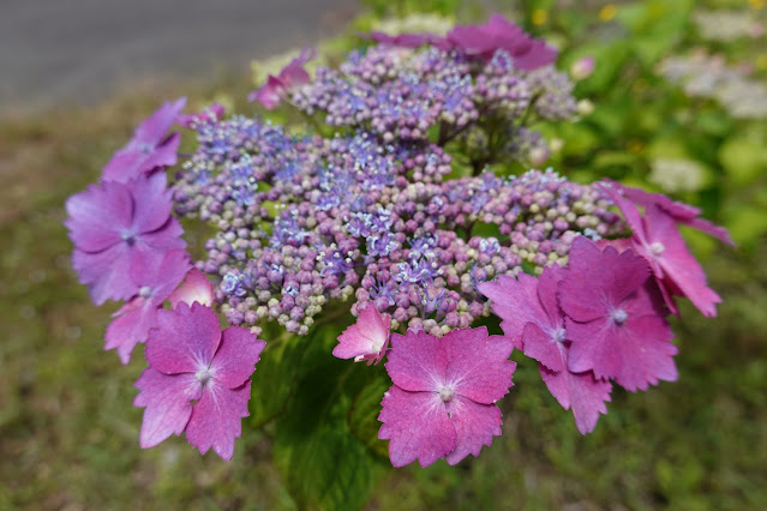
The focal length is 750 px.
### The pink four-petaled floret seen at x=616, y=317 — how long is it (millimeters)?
36 mm.

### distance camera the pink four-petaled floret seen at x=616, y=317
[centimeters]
16.4 cm.

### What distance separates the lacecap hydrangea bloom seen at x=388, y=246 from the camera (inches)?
6.5 in.

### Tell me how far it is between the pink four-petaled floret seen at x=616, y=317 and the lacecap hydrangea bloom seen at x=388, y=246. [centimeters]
5.2 cm.

